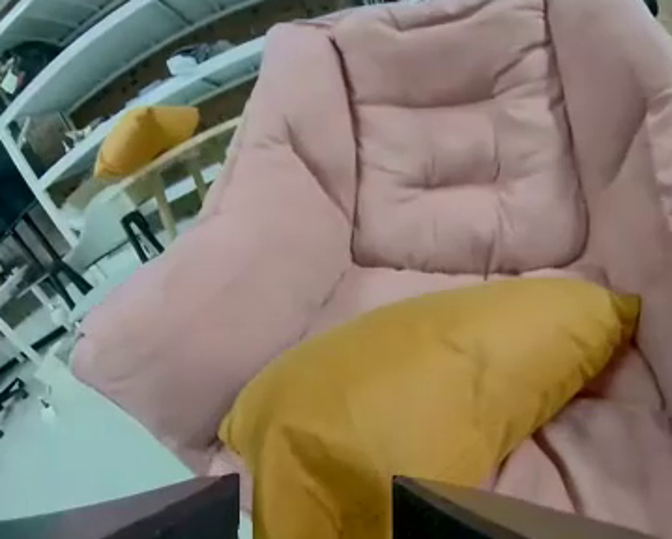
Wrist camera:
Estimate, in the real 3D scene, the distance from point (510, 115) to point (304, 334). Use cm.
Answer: 45.6cm
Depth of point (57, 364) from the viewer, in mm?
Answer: 1348mm
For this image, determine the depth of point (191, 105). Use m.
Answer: 1.625m
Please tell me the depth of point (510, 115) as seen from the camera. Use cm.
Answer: 40.7cm
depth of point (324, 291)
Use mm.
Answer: 386mm
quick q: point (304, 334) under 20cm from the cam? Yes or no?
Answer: No
